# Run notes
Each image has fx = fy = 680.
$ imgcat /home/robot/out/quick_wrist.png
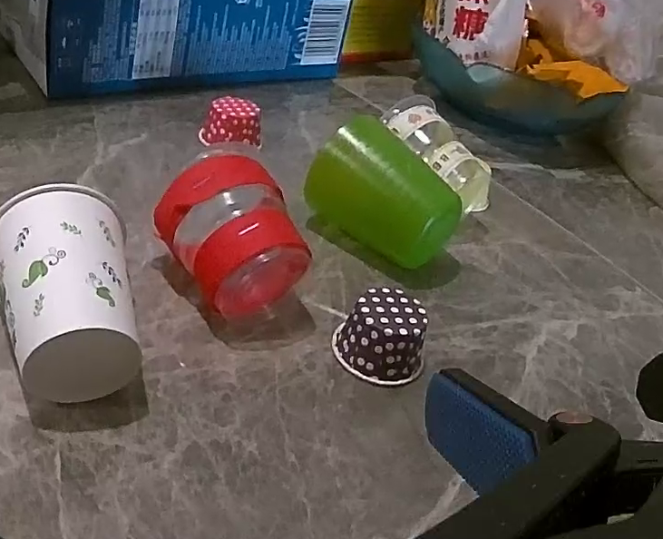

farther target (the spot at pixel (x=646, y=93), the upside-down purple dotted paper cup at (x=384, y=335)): The spot at pixel (x=646, y=93)
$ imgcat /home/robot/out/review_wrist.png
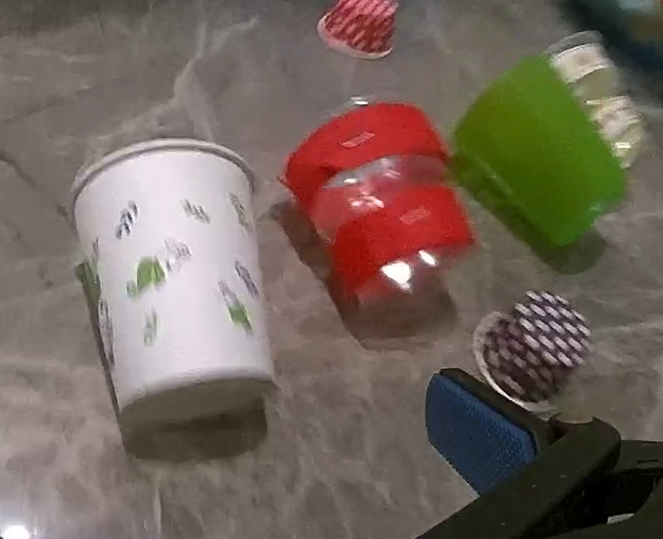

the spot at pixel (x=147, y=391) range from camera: 0.194 meters
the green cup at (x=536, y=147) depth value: 0.322 meters
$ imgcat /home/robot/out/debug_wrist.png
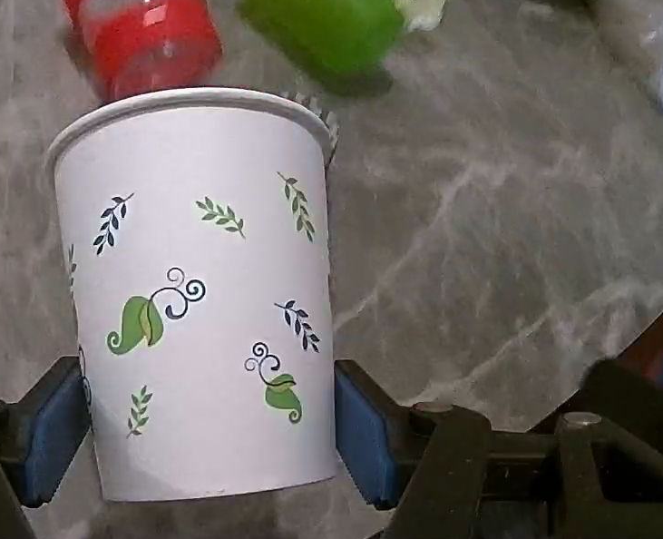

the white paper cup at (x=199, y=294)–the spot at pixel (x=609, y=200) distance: 0.387 meters
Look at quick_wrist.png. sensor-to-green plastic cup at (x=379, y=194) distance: 0.402 meters
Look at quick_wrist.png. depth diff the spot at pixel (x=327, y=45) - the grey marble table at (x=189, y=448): 0.384 meters
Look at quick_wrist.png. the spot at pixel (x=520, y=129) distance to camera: 0.655 meters
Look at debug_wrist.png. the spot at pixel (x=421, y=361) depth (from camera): 0.304 meters
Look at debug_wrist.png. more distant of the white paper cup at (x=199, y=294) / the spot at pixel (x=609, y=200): The spot at pixel (x=609, y=200)
